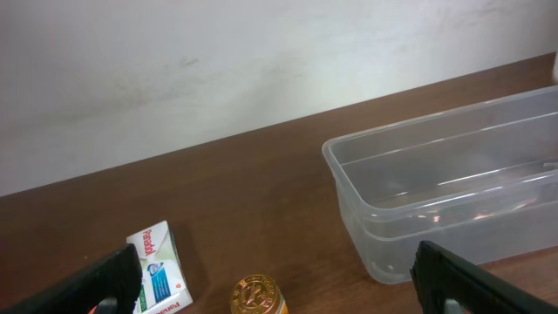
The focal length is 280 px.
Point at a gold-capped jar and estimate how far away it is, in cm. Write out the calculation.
Location: (256, 297)
Edge pixels: (232, 294), (281, 294)
Size in the image = 281 − 232 = 49 px
Actual size ≈ 3.9 cm
Distance = focal length × actual size / size in the image = 280 × 3.9 / 49 = 22.3 cm
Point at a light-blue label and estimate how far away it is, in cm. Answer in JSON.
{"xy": [155, 269], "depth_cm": 29.3}
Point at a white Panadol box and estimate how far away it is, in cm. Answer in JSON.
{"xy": [166, 296], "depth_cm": 26.6}
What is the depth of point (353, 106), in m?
0.636
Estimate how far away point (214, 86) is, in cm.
57.8
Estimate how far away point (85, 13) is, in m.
0.483
